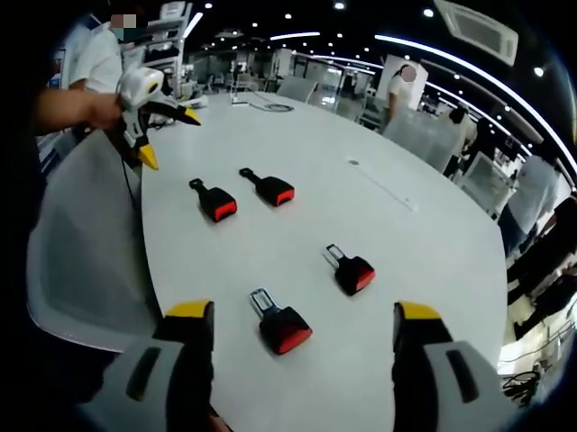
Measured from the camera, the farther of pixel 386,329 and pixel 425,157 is pixel 425,157.
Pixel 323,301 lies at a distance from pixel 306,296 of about 24 mm.
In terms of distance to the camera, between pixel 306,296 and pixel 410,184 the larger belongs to pixel 410,184.
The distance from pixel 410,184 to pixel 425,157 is 471 mm.
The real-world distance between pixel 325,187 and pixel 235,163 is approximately 242 mm.
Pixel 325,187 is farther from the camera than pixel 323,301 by 201 mm.
